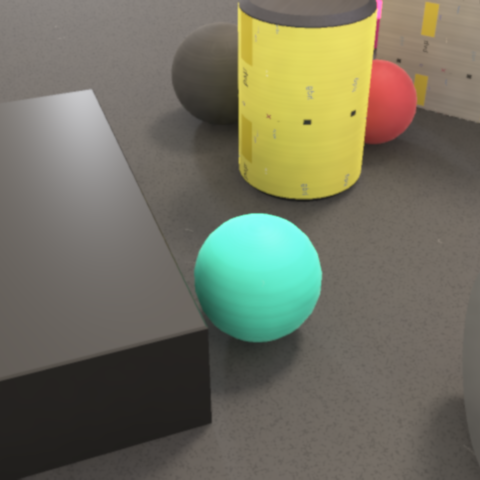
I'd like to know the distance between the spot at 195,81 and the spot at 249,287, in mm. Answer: 206
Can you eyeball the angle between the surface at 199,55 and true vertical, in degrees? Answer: 41
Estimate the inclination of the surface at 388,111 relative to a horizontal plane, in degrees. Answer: 77
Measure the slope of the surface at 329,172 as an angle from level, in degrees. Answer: 90
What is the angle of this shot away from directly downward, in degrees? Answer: 54
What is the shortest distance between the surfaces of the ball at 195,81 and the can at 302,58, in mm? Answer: 16
